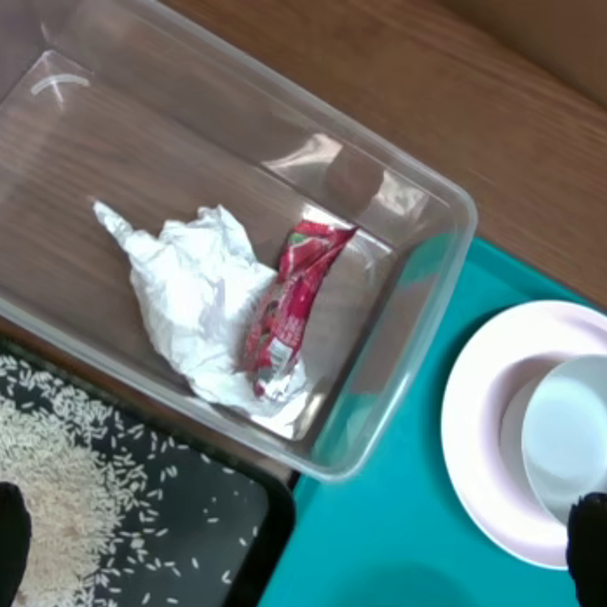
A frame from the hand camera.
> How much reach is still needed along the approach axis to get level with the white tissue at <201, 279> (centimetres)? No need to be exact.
~25 centimetres
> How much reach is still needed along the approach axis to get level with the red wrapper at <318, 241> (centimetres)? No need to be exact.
~31 centimetres
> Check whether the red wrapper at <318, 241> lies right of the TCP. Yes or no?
Yes
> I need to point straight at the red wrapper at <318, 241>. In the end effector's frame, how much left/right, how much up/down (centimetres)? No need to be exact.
1 centimetre right, then 6 centimetres down
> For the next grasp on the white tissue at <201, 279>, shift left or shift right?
Left
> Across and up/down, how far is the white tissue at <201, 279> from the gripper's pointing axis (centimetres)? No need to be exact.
6 centimetres left, then 6 centimetres down
